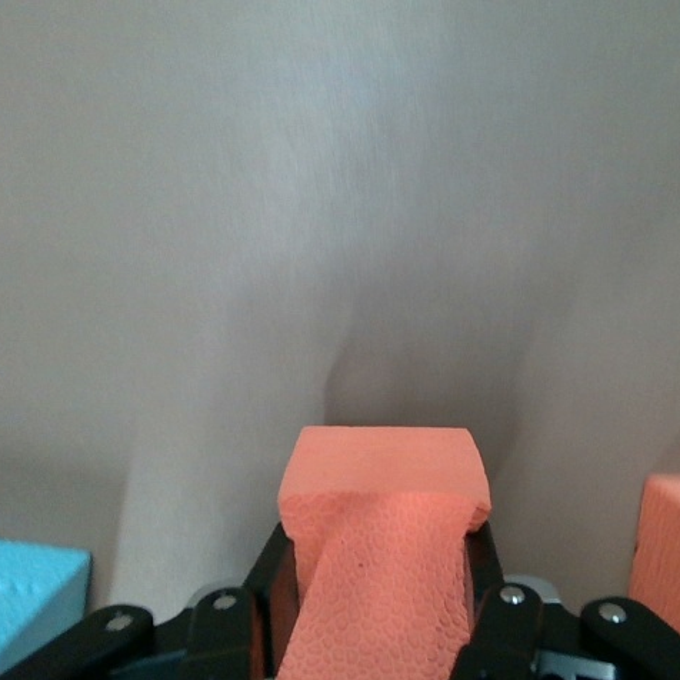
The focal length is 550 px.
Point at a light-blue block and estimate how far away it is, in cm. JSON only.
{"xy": [20, 589], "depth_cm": 19.4}
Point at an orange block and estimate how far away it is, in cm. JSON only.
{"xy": [382, 503], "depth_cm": 14.3}
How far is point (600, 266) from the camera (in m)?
0.221
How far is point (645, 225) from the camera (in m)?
0.220
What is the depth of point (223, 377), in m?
0.214
